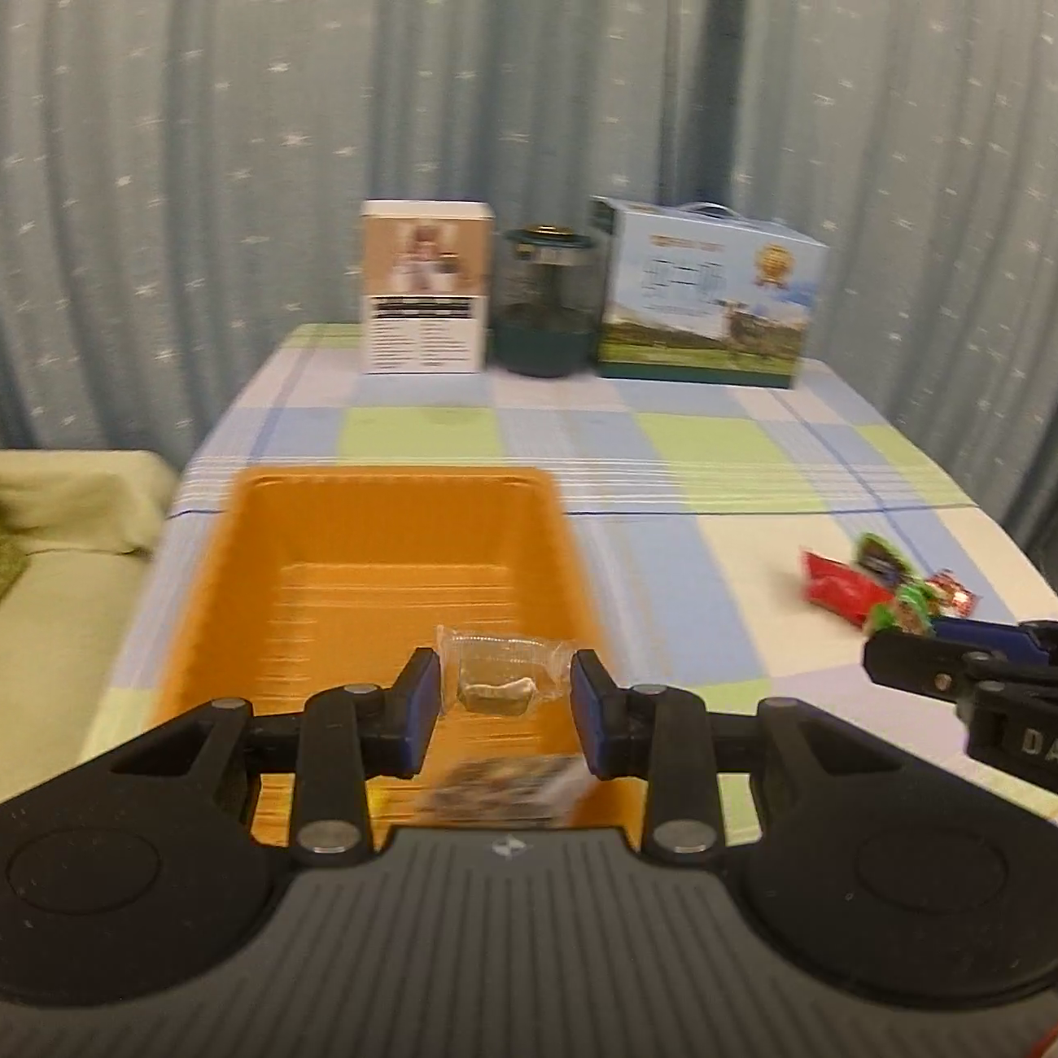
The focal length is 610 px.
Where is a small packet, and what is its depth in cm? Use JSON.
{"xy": [489, 674], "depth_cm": 14.8}
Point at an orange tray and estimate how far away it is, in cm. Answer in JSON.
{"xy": [330, 570], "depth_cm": 40.5}
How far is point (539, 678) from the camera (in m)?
0.149
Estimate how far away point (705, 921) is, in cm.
4.6
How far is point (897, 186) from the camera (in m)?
0.742
